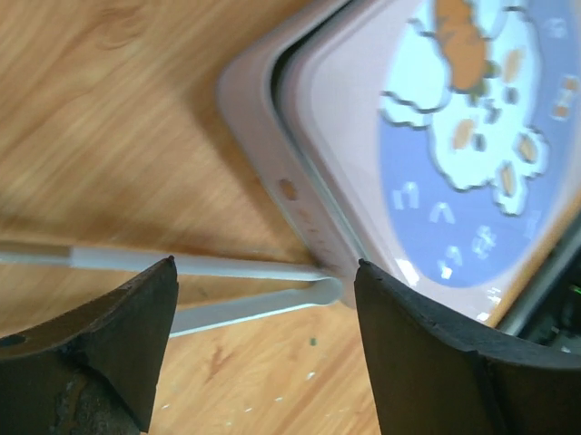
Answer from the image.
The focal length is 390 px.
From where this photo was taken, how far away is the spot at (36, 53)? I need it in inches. 6.1 in
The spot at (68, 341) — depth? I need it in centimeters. 7.0 cm
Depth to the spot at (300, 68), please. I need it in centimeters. 14.8 cm
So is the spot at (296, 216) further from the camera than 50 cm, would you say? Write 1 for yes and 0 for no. 0
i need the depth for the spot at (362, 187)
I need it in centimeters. 17.1 cm
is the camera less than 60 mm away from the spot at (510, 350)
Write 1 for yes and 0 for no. 0
